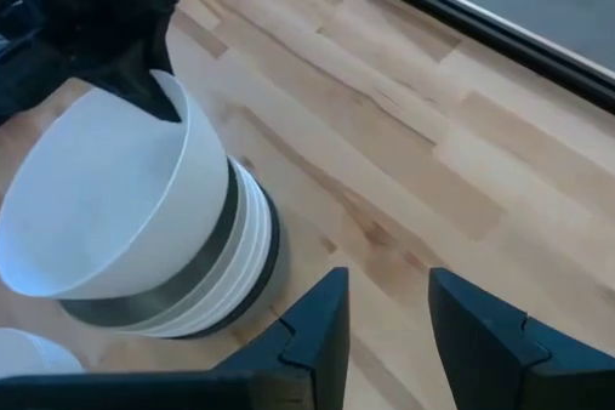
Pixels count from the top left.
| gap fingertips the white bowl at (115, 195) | 27.9 centimetres |
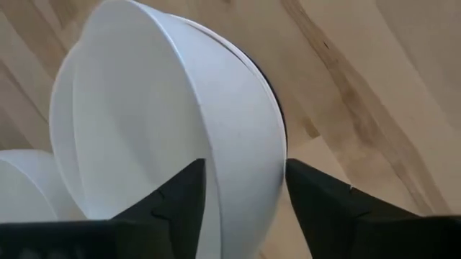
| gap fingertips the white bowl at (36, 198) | 25.3 centimetres |
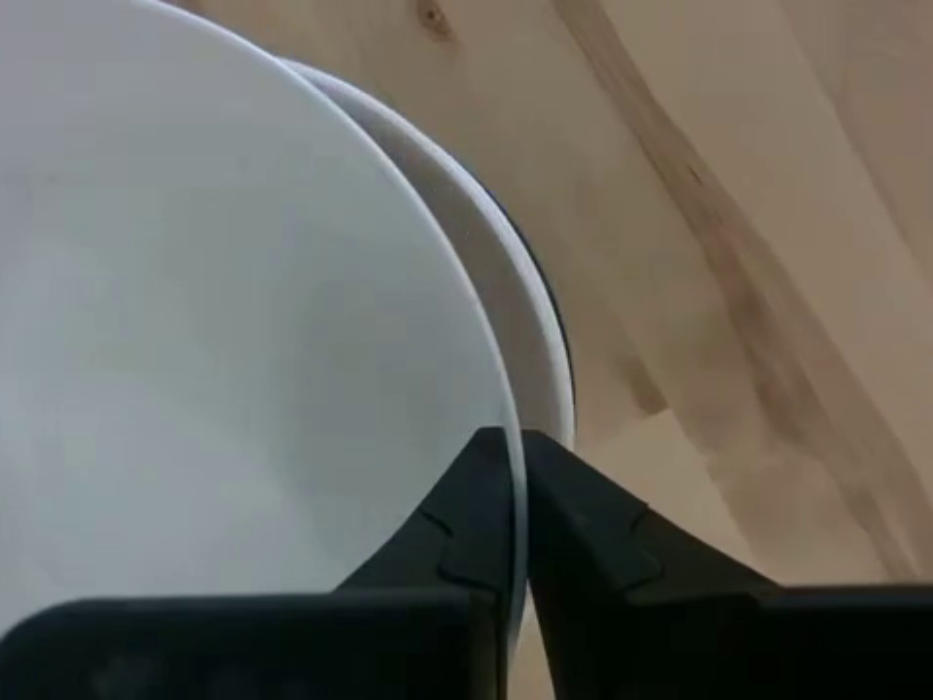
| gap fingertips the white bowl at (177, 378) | 7.4 centimetres |
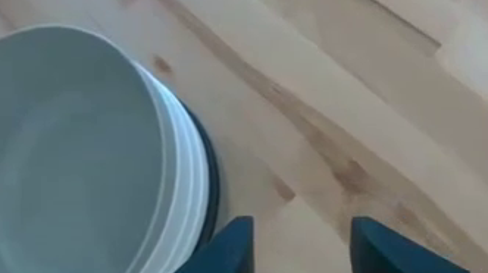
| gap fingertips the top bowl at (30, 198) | 24.9 centimetres |
